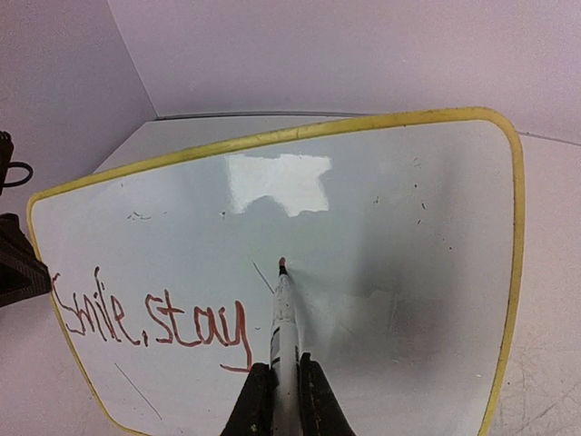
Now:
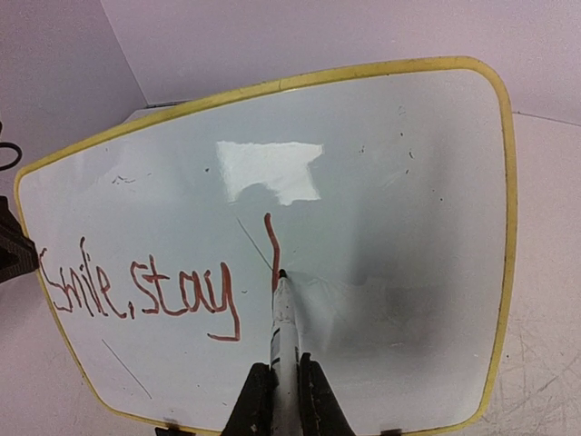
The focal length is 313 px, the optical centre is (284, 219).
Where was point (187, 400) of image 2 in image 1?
[197, 422]
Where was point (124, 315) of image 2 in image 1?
[138, 342]
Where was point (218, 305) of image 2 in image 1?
[231, 339]
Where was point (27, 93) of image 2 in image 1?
[37, 103]
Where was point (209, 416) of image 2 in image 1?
out of view
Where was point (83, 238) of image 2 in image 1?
[97, 268]
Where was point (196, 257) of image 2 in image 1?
[211, 295]
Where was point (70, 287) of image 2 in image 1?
[83, 312]
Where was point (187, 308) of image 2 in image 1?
[201, 340]
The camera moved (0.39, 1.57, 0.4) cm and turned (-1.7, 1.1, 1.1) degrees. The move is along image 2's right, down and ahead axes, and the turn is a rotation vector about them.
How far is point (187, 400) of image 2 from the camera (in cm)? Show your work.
Match in image 1: (197, 422)
Lens distortion: too large to triangulate
Estimated depth ≈ 18.1 cm
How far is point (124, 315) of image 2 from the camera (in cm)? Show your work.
Match in image 1: (138, 342)
Lens distortion: too large to triangulate
Estimated depth ≈ 17.0 cm
